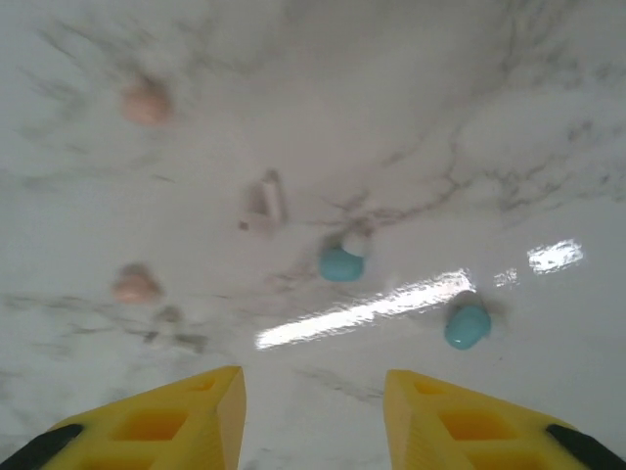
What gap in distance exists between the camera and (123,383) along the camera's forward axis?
0.855 feet

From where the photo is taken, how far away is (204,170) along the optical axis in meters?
0.188

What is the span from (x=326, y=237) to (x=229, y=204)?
0.051 metres

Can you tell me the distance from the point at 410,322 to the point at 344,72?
0.121m

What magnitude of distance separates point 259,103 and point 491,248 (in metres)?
0.121

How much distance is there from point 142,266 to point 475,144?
0.608ft

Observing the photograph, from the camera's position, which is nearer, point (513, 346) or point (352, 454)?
point (513, 346)

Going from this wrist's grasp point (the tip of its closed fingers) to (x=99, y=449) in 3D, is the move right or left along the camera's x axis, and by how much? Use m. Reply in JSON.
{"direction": "left", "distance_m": 0.033}

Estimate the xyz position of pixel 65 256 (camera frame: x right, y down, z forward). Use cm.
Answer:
(-15.2, 1.3, 23.1)

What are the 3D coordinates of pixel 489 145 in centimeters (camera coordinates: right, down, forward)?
(7.0, -3.6, 15.3)

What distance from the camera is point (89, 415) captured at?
0.217 ft

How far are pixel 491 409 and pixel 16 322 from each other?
0.313 m

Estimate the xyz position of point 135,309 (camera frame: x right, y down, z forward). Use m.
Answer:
(-0.110, 0.046, 0.233)

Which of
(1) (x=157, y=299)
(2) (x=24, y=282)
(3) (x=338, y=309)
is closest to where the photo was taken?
(3) (x=338, y=309)

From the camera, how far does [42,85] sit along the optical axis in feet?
0.630

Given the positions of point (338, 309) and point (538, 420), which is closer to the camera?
point (538, 420)

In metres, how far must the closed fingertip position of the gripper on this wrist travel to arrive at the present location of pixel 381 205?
0.098

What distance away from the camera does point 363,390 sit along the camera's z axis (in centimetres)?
21.3

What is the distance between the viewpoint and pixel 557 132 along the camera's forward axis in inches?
5.75

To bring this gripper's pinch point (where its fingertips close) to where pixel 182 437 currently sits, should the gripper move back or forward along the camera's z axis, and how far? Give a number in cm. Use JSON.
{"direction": "back", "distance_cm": 3.4}

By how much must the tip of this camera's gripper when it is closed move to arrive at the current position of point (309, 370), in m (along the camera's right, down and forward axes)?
(-0.004, 0.041, 0.124)

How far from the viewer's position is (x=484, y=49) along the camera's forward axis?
0.465 ft

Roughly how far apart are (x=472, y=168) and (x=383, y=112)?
0.144 ft

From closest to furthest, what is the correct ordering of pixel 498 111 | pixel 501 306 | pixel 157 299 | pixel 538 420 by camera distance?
pixel 538 420 → pixel 498 111 → pixel 501 306 → pixel 157 299

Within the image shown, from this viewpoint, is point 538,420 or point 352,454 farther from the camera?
point 352,454

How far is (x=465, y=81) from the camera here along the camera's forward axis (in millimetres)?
147

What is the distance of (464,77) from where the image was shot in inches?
5.78
